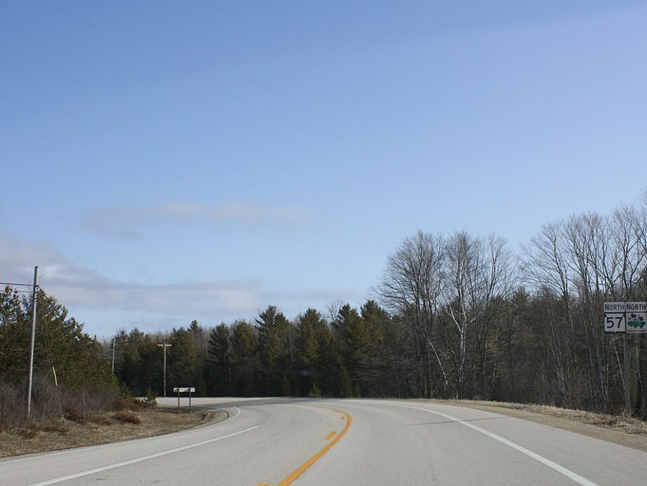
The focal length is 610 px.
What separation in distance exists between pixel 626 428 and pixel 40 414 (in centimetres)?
2408

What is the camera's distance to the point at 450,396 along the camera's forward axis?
175 feet

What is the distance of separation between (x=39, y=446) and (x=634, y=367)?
35.0 meters

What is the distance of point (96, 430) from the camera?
26.8m

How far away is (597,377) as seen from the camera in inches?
1764

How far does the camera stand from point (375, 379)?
68607 mm

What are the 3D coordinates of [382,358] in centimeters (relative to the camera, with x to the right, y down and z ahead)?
(625, 1231, 6442)

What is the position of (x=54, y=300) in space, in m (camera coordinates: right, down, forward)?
(-17.93, 3.85, 40.52)

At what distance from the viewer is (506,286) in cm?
5473

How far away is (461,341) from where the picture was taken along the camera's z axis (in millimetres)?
51590

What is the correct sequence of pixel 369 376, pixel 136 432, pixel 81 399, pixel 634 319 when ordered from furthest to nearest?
1. pixel 369 376
2. pixel 81 399
3. pixel 136 432
4. pixel 634 319

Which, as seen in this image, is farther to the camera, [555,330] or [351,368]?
[351,368]

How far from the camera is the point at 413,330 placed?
184 feet

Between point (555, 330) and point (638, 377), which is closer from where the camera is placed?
point (638, 377)

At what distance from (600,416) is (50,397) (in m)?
24.8

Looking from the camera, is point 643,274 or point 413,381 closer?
point 643,274

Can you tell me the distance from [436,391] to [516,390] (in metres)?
7.34

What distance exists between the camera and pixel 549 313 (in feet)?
176

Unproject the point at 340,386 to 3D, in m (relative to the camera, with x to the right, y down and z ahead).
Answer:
(2.11, 17.95, 76.06)

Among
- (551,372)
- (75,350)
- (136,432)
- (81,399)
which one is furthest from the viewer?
(551,372)

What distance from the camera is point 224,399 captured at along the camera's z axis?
71.2 m

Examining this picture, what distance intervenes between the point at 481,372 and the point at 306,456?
47527 millimetres

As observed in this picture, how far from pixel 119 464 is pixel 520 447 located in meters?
7.61
